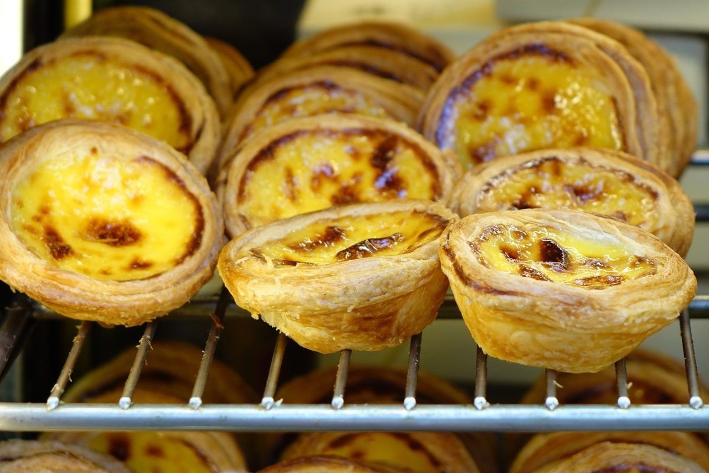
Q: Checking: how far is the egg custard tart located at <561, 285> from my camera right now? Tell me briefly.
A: The range from the camera to the egg custard tart located at <561, 285> is 35.1 centimetres.
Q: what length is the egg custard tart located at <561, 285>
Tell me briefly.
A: Measured along its longest side, the egg custard tart located at <561, 285> is about 7.4 centimetres.
